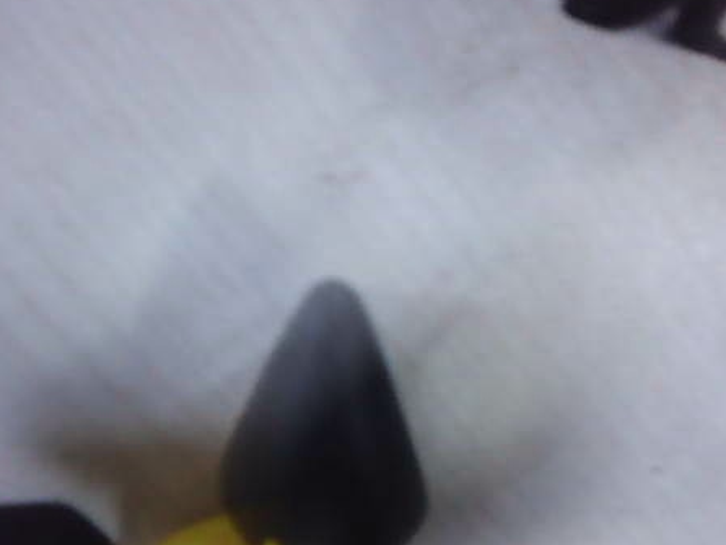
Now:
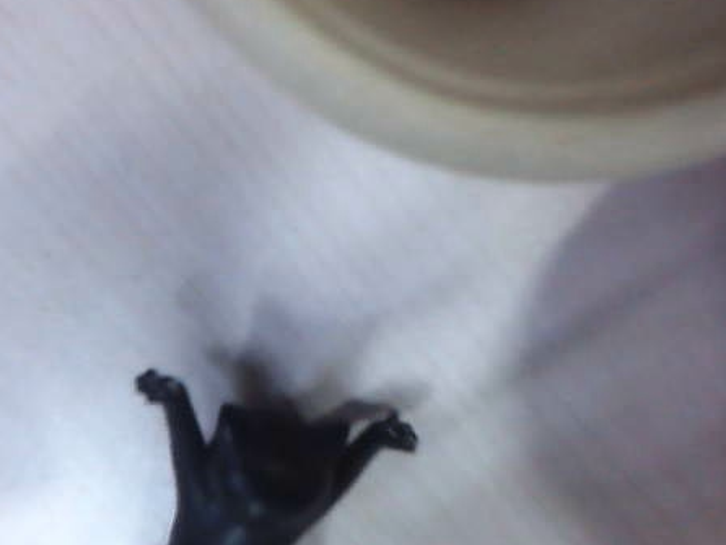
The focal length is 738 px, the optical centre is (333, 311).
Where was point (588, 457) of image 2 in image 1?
out of view
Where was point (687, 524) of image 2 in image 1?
out of view
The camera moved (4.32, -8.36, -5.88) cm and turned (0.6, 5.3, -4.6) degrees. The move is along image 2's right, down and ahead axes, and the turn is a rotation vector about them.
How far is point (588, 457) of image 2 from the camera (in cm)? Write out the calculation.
In image 1: out of view, so can't triangulate
Depth by eye: about 13.0 cm
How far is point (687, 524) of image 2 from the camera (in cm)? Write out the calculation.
In image 1: out of view, so can't triangulate
Depth by eye: about 13.5 cm
